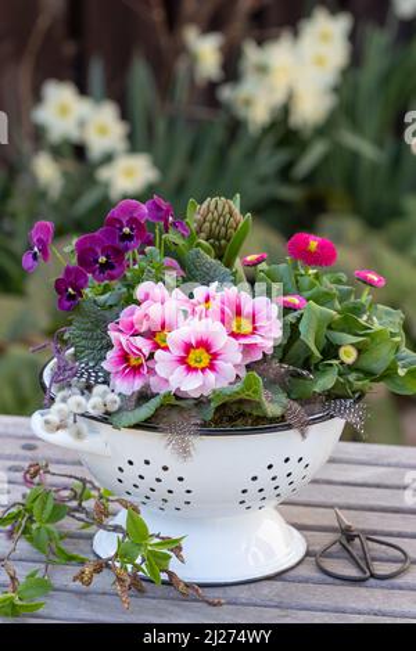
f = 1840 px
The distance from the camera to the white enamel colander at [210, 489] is 104.0 cm.
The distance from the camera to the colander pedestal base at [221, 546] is 108.5 cm.
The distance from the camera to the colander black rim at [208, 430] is 101.4 cm.
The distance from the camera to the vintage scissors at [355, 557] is 111.1 cm.
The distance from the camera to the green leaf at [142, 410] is 100.9 cm.
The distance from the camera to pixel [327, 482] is 124.0 cm.
